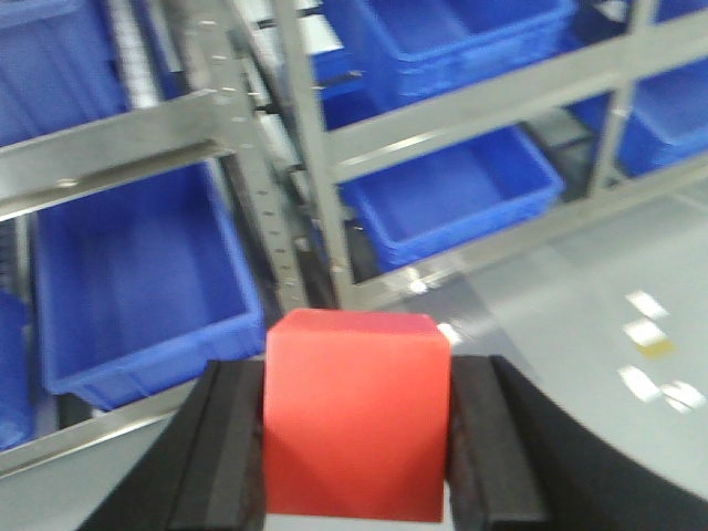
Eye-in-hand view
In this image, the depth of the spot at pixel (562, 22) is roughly 103.7 cm.
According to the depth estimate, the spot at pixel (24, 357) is 106.8 cm from the camera.
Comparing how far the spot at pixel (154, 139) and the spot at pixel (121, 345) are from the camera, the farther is the spot at pixel (121, 345).
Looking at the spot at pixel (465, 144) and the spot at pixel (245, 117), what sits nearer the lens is the spot at pixel (245, 117).
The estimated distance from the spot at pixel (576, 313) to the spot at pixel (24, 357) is 114.0 cm.
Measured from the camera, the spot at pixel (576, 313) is 121.4 cm away.
